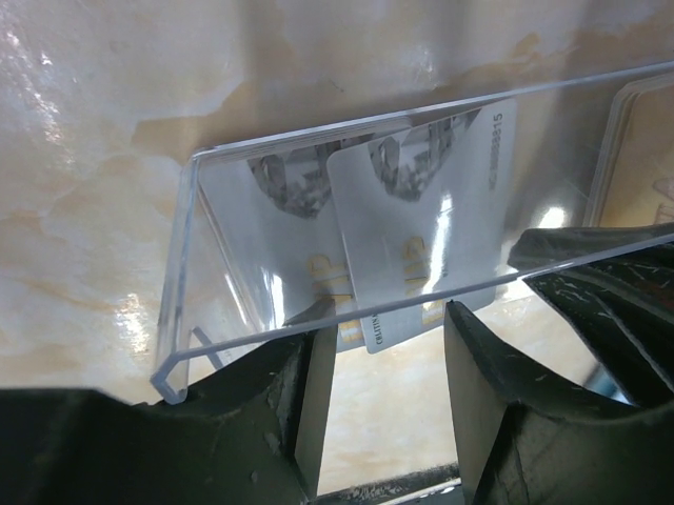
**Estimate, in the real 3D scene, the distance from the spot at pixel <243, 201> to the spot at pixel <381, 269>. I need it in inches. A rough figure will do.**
Approximately 2 inches.

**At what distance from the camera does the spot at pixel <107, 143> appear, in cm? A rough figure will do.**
It's about 11 centimetres away.

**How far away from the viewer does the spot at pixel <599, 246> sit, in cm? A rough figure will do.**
I'd say 12 centimetres.

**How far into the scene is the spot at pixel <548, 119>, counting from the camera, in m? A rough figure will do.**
Around 0.13 metres.

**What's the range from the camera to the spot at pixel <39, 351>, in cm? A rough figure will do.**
It's 15 centimetres away.

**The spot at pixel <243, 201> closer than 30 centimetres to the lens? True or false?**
True.

